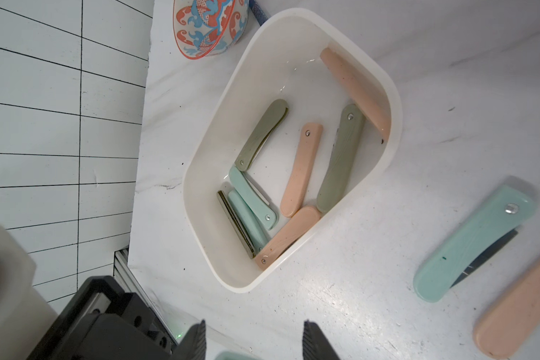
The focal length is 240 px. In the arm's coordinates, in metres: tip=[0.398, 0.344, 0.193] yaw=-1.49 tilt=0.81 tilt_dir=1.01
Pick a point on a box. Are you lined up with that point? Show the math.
Box: pixel (291, 15)
Going straight down, the gripper lands at: (373, 256)
Offset right in the picture ≈ -0.047 m
Offset up in the picture ≈ 0.189 m
Picture right, in the arm's axes = (cos(yaw), sin(yaw)) = (cos(-1.49), sin(-1.49)) = (0.081, -0.997)
Picture up, in the arm's axes = (-sin(yaw), cos(yaw)) = (0.997, 0.081)
Move = offset right * picture right + offset up * picture up = -0.047 * (0.081, -0.997) + 0.189 * (0.997, 0.081) = (0.185, 0.062) m
Goal = tip + move = (0.398, 0.344) + (0.185, 0.062) = (0.583, 0.406) m
Length of the move = sqrt(0.185^2 + 0.062^2) = 0.195 m
Lined up (within 0.02 m)? 0.195 >= 0.02, so no
